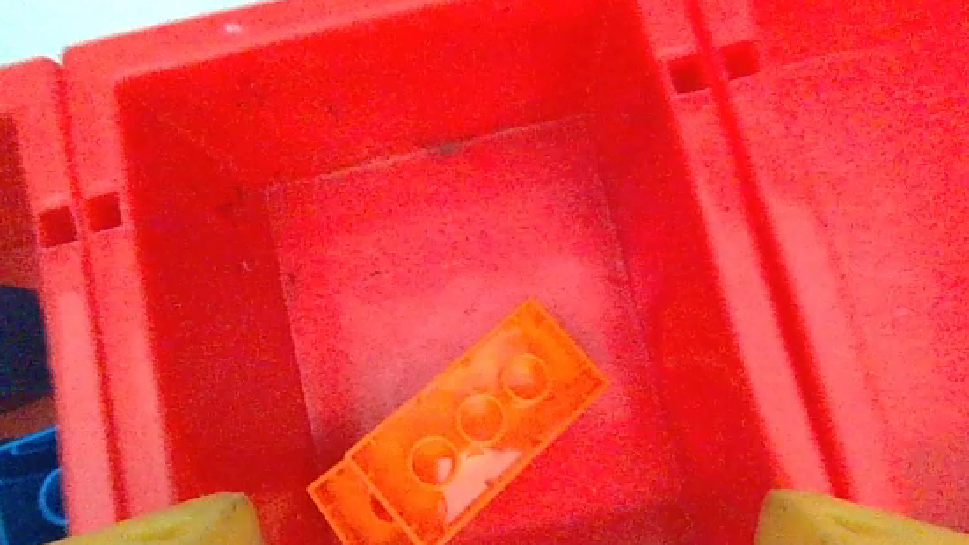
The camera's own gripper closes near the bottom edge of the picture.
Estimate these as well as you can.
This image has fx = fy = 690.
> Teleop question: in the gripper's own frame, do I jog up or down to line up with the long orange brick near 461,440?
down
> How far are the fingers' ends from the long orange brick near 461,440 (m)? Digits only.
0.081
